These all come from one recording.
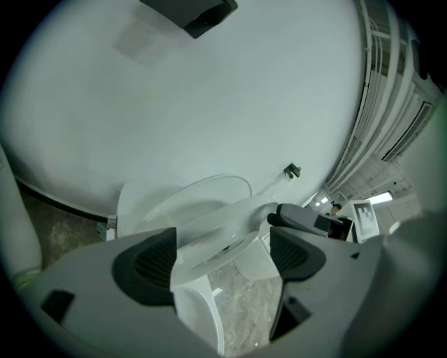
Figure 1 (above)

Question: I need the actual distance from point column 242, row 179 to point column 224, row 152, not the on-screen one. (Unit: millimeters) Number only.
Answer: 277

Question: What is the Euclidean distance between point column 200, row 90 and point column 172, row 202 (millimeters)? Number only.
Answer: 321

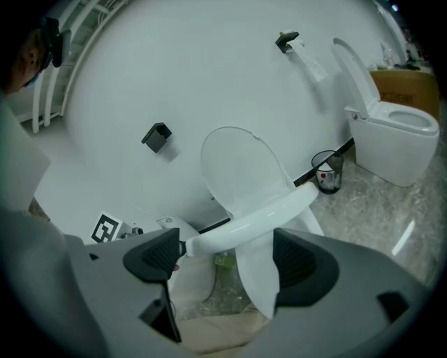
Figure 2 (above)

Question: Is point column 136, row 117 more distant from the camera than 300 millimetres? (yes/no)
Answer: yes

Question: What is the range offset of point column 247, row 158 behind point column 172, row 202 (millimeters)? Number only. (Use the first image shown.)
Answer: 403

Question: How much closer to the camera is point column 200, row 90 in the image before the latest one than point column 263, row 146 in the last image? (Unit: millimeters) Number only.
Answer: 158

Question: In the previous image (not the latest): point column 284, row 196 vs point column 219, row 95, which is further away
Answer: point column 284, row 196

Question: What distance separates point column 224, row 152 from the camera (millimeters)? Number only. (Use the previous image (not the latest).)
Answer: 466

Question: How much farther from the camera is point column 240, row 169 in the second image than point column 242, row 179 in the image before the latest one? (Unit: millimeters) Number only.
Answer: 251

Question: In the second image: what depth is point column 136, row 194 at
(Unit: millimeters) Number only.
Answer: 919

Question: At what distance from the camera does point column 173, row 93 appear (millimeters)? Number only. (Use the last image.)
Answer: 531

